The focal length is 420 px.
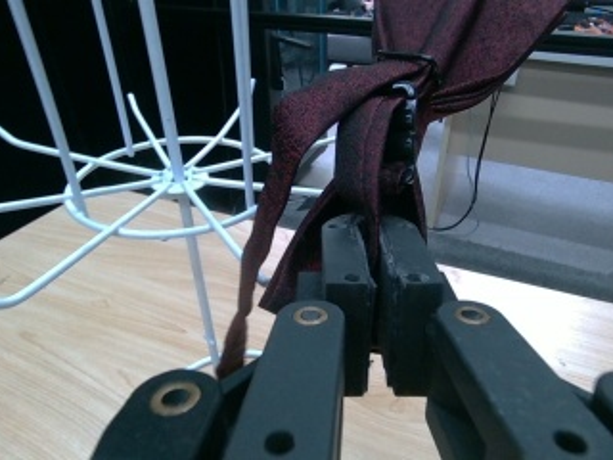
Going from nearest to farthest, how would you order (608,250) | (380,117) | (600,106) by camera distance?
(380,117) → (600,106) → (608,250)

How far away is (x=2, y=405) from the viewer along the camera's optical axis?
340 mm

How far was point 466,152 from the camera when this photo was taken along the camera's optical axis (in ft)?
4.865

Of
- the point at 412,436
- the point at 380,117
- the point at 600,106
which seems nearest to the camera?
the point at 380,117

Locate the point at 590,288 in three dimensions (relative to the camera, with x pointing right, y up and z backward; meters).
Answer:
(0.978, -0.201, -1.363)

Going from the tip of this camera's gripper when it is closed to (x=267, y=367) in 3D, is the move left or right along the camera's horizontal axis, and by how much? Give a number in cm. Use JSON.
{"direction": "left", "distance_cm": 2.2}

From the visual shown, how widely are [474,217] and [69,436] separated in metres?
1.708

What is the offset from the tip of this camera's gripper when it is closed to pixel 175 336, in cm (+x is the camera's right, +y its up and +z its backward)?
(-13.5, -9.1, -27.7)

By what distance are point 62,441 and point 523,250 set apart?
63.26 inches

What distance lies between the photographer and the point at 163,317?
40.8cm

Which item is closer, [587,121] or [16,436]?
[16,436]

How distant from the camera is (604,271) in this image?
1429 millimetres

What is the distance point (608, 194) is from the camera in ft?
6.067

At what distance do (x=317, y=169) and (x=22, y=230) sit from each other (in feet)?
5.235

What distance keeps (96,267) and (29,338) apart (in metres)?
0.101

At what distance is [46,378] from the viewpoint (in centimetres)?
35.7

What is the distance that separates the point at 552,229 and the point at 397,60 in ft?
6.039

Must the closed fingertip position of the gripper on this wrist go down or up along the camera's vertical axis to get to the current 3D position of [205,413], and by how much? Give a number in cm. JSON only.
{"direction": "down", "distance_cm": 1.7}

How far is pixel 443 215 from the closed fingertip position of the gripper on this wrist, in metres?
1.743

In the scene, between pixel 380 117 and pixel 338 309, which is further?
pixel 380 117

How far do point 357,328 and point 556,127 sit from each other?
4.797ft

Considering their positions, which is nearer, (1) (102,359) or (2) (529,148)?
(1) (102,359)

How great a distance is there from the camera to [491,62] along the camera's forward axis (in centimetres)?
10.7

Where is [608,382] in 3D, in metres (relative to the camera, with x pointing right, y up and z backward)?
(0.042, -0.021, -0.055)

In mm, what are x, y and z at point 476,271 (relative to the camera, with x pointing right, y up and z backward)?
(621, -151, -1485)

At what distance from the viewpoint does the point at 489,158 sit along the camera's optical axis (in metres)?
1.424

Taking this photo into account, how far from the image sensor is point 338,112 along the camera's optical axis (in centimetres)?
9.8
